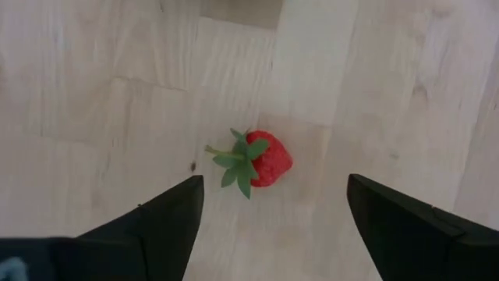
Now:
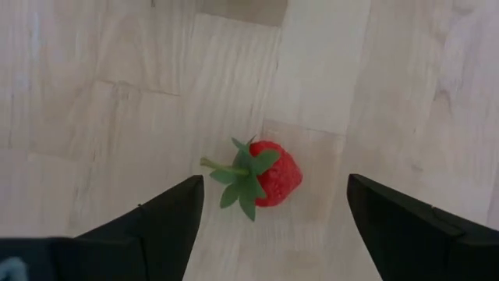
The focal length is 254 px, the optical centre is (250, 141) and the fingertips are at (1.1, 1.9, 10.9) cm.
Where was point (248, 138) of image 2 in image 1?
[245, 128]
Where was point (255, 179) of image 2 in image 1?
[250, 163]
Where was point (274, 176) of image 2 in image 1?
[266, 161]
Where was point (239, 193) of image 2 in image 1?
[237, 175]
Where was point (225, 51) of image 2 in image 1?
[226, 51]
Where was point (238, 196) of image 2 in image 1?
[236, 177]
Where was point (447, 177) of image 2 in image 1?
[422, 164]
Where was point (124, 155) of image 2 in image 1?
[138, 143]
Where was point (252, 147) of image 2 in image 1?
[248, 136]
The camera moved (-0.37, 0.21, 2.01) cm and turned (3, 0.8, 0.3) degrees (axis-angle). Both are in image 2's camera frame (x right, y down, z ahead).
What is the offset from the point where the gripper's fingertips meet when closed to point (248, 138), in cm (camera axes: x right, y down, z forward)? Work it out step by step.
Match in image 1: (245, 128)
Lens distortion: small
With the camera's turn undone = (245, 128) rotated by (-3, -0.8, -0.3) degrees = (241, 141)
Disparity in x = 241 - 248 = -7 px, too small to triangulate
Depth: about 13.9 cm
Right of the camera = (x - centre x) * depth / focal length = (248 - 250) * 13.9 / 254 = -0.1 cm
Down from the camera = (y - centre y) * depth / focal length = (138 - 141) * 13.9 / 254 = -0.2 cm
From the fingertips = (right, down, depth) - fingertips = (-0.1, -0.2, 13.9) - (1.1, 1.9, 10.9) = (-1.2, -2.1, 3.0) cm
Is that point where the fingertips would close? no
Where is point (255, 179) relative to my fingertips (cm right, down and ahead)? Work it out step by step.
Match in image 1: (250, 163)
Lens distortion: small
With the camera's turn undone = (250, 163) rotated by (-3, -0.8, -0.3) degrees = (247, 176)
Disparity in x = 247 - 255 = -8 px, too small to triangulate
Depth: about 11.2 cm
Right of the camera = (x - centre x) * depth / focal length = (255 - 250) * 11.2 / 254 = 0.2 cm
Down from the camera = (y - centre y) * depth / focal length = (179 - 141) * 11.2 / 254 = 1.7 cm
From the fingertips = (right, down, depth) - fingertips = (0.2, 1.7, 11.2) - (1.1, 1.9, 10.9) = (-0.9, -0.2, 0.3) cm
Is that point where the fingertips would close? yes
